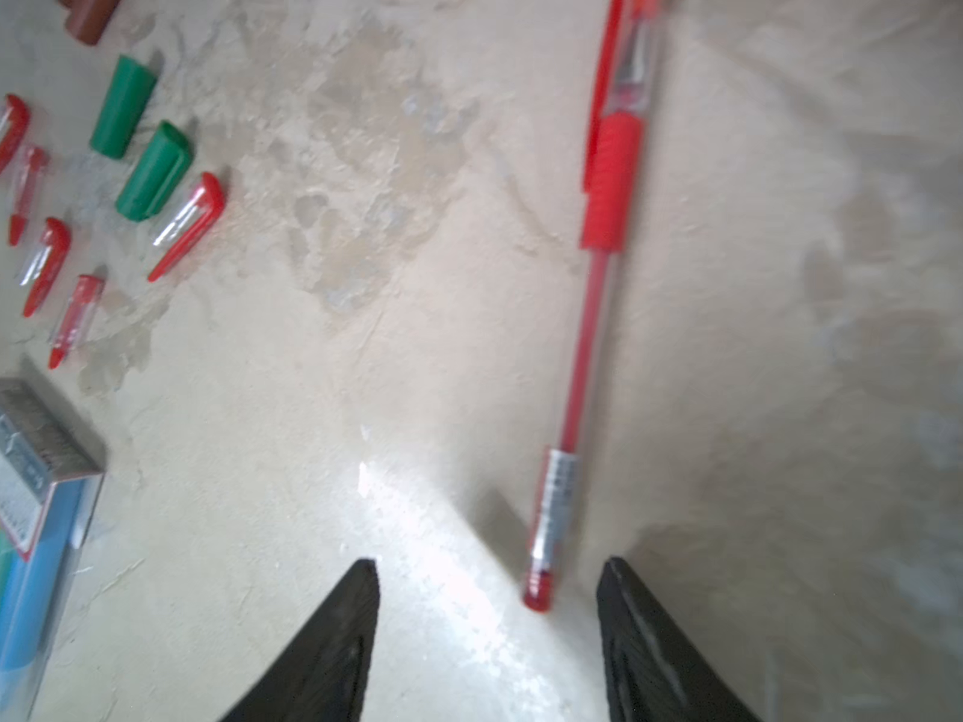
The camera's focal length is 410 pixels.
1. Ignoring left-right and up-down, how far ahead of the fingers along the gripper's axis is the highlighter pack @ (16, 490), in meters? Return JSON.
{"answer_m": 0.077}
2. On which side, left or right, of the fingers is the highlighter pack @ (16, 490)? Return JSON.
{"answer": "left"}
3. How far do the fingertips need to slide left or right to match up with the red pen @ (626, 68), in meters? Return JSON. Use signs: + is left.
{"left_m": -0.035}
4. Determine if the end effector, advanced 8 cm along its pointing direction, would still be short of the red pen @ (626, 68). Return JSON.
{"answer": false}
